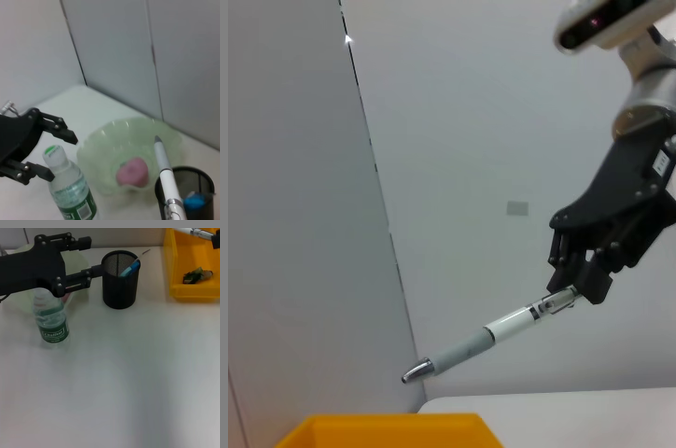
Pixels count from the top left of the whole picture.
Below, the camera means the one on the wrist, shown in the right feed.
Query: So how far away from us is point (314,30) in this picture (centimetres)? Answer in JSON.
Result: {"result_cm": 75.6}
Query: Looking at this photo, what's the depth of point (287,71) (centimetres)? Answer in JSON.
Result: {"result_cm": 67.4}
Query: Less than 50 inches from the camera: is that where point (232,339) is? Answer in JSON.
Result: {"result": true}
